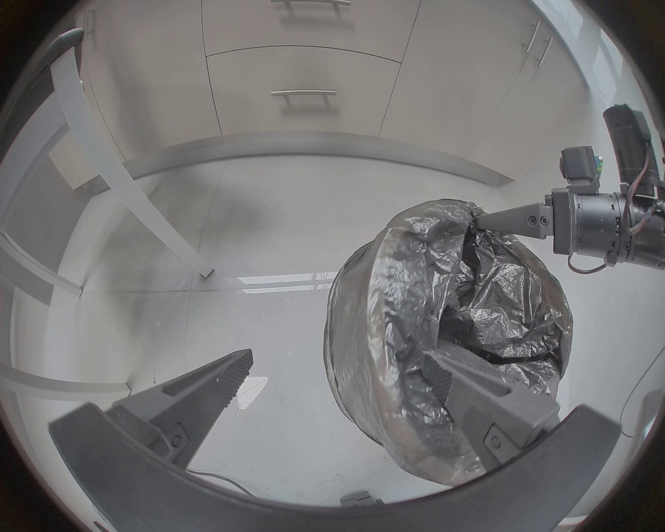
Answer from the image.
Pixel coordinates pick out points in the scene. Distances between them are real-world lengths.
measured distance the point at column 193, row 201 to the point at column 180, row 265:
20.8 centimeters
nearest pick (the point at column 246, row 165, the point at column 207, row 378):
the point at column 207, row 378
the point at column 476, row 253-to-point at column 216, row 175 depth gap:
33.2 centimeters
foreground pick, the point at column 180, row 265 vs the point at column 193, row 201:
the point at column 180, row 265
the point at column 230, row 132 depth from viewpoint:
38.4 centimeters
